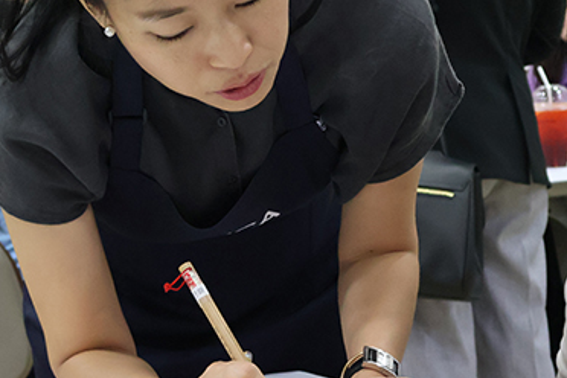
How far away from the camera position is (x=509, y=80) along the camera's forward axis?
8.00 ft

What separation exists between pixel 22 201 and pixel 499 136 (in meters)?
1.39

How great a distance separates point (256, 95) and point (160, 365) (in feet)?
1.55

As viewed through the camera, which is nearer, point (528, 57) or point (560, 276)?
point (528, 57)

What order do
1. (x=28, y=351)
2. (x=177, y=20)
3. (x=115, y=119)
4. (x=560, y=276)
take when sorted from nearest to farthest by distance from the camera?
(x=177, y=20)
(x=115, y=119)
(x=28, y=351)
(x=560, y=276)

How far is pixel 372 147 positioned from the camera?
1361mm

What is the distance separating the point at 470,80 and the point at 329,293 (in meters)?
1.03

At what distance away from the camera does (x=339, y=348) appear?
5.06 feet

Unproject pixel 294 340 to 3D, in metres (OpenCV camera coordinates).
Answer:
(0.02, 0.20, 1.51)

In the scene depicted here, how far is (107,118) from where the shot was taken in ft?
4.25

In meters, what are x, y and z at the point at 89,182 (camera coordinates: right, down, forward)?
(-0.21, -0.01, 1.26)

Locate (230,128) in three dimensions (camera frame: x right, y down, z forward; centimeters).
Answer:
(-6, -7, 134)

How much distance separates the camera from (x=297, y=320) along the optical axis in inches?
59.2

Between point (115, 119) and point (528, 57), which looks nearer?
point (115, 119)

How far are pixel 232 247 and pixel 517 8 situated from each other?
4.16 feet

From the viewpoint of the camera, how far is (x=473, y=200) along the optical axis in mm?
2112

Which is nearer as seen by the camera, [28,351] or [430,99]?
[430,99]

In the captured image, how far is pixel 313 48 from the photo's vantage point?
133 cm

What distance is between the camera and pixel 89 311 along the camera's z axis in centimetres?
133

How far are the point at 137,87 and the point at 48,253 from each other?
21 centimetres

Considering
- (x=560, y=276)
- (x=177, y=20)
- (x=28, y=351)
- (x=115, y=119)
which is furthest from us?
(x=560, y=276)

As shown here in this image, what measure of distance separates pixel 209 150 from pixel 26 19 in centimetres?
25

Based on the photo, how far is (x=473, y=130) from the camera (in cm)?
241
